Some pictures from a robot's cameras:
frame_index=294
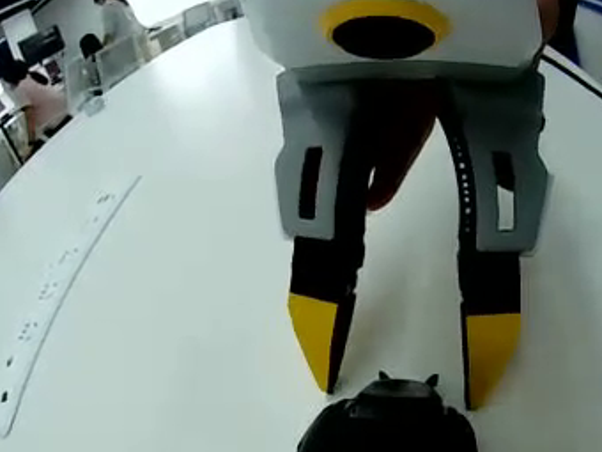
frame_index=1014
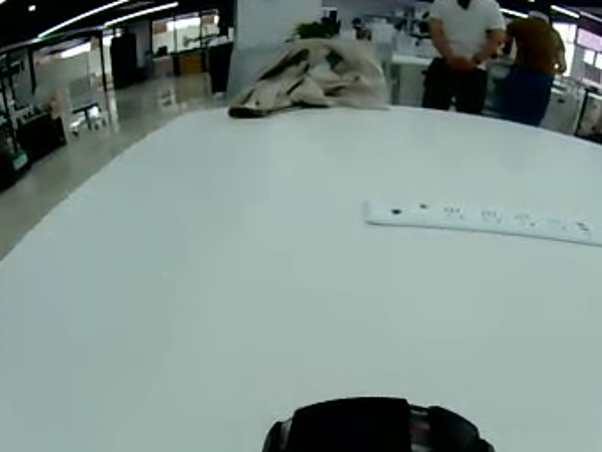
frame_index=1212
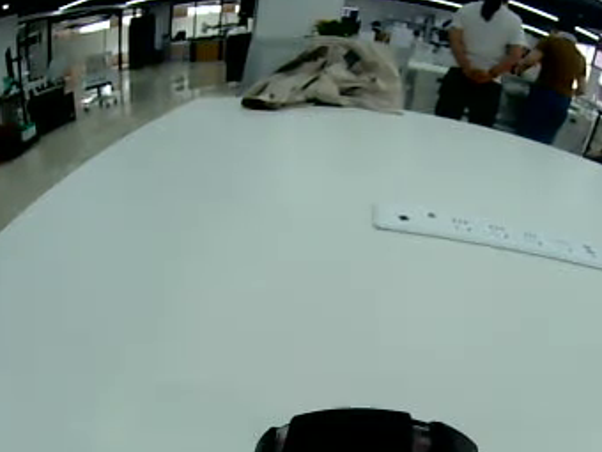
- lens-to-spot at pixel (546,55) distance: 204.8 cm
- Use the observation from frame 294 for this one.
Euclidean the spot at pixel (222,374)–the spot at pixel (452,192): 18.8 cm
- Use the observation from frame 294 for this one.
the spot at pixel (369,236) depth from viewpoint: 22.9 cm
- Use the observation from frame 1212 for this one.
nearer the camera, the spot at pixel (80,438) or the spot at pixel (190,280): The spot at pixel (80,438)
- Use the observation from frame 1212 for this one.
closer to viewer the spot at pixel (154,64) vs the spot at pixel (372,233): The spot at pixel (372,233)
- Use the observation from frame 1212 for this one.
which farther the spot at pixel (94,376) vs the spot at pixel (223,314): The spot at pixel (223,314)
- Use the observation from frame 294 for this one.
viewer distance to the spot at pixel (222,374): 18.0 cm
